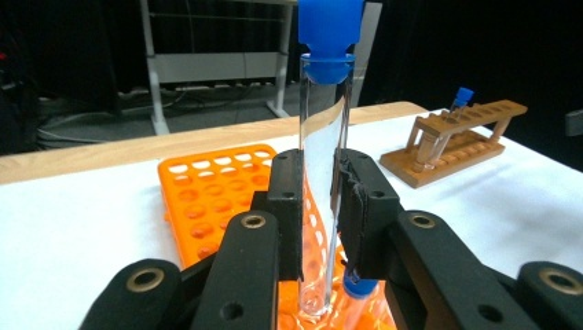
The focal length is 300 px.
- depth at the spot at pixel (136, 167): 36 centimetres
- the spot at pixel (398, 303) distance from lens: 7 centimetres
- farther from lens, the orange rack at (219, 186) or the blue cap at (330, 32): the orange rack
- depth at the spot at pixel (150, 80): 154 centimetres
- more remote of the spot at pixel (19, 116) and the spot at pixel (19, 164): the spot at pixel (19, 116)
